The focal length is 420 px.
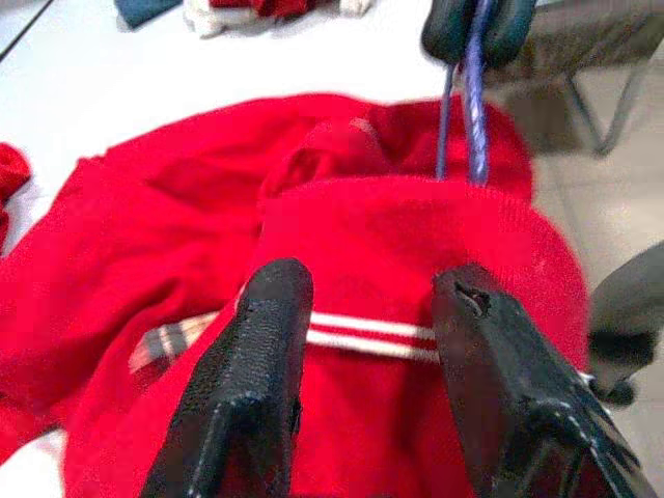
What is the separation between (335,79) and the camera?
395mm

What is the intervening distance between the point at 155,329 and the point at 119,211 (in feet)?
0.253

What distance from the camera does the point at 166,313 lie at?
0.232m

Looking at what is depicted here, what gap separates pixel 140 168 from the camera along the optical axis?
0.280m

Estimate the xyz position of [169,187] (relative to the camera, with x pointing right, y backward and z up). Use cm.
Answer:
(-10.9, -27.7, 4.6)

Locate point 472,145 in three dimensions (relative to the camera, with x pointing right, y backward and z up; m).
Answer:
(0.039, -0.116, 0.031)

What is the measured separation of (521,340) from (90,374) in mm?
245

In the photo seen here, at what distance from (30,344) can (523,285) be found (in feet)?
0.793

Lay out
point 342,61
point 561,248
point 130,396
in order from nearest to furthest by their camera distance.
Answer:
point 561,248
point 130,396
point 342,61

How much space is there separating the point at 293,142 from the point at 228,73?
0.726ft

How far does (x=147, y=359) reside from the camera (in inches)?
8.91

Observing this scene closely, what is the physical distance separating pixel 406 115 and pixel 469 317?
0.236 metres

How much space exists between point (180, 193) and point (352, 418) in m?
0.218

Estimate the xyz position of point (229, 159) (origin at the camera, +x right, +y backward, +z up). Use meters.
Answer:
(-0.072, -0.288, 0.067)

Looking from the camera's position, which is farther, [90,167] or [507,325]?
[90,167]

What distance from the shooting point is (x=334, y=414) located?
0.109 meters

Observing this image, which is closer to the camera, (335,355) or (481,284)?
(481,284)

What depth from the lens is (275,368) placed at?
0.063m

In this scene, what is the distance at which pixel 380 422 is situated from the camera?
0.349 ft

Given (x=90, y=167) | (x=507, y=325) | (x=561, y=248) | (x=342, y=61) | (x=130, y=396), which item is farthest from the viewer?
(x=342, y=61)

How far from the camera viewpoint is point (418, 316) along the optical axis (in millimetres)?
109

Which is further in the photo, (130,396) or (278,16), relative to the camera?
(278,16)

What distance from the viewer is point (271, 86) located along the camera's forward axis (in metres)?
0.417
